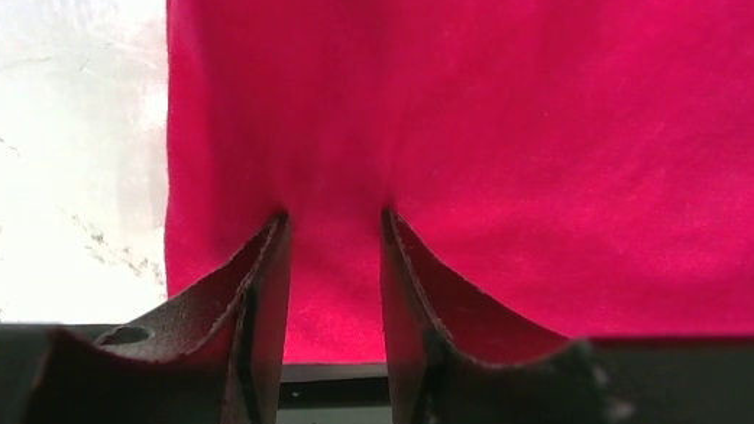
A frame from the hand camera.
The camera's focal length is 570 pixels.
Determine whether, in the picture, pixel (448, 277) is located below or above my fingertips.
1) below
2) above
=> 1) below
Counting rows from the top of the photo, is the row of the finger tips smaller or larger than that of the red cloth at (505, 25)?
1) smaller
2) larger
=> 2) larger
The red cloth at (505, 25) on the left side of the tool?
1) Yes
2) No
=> 2) No
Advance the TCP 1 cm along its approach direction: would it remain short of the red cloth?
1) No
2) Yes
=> 2) Yes
